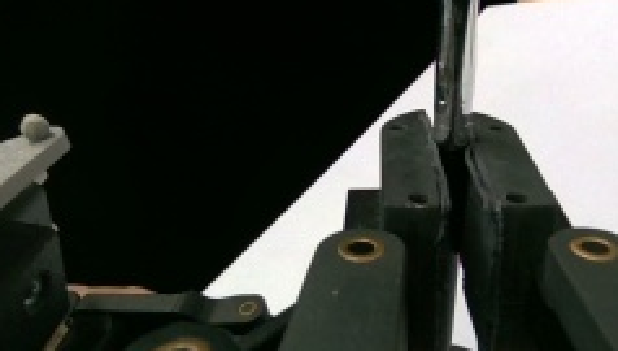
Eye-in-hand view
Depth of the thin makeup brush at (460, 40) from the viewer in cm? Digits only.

9.0

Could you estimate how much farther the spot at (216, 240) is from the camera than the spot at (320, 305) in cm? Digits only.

127.6

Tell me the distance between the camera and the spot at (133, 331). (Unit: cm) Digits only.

16.2

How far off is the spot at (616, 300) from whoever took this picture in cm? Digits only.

5.8

